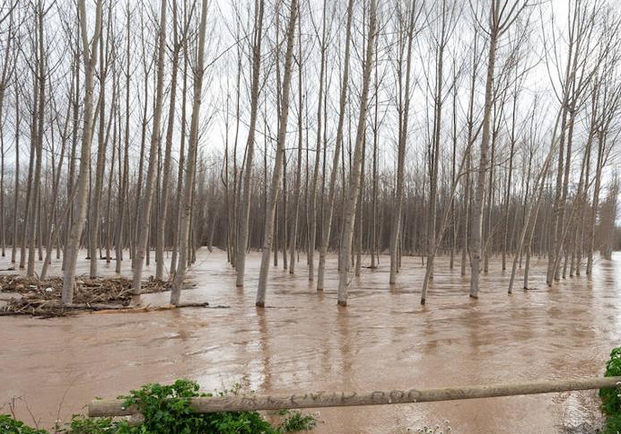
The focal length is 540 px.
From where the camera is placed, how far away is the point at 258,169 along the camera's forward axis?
4641 cm

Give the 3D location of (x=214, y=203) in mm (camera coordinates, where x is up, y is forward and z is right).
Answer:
(876, 42346, -6877)

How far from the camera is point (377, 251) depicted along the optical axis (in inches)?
1287

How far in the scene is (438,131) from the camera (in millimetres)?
16587

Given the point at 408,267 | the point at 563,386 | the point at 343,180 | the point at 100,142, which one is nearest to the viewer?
the point at 563,386

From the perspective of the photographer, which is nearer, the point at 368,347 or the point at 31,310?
the point at 368,347

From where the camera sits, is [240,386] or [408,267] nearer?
[240,386]

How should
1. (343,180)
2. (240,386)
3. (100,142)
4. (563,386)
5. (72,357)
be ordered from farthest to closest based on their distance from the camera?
(343,180)
(100,142)
(72,357)
(240,386)
(563,386)

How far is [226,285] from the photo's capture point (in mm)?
16884

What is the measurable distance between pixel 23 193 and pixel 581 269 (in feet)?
160

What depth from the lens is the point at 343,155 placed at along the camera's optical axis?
62.6ft

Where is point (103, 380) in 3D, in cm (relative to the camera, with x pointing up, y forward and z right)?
(-191, 657, -232)

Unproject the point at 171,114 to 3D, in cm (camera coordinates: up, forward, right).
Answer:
(249, 1415, -328)

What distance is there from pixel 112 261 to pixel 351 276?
1268 cm

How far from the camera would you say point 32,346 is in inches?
329

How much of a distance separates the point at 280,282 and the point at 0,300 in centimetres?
770

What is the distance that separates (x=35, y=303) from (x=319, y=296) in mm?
6185

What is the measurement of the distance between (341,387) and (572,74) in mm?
12234

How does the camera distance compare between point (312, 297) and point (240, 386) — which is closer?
point (240, 386)

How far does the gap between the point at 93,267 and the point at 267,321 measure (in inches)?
363

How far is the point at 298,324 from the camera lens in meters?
10.1

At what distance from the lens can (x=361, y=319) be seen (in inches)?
417

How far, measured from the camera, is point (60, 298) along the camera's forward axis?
12.2m
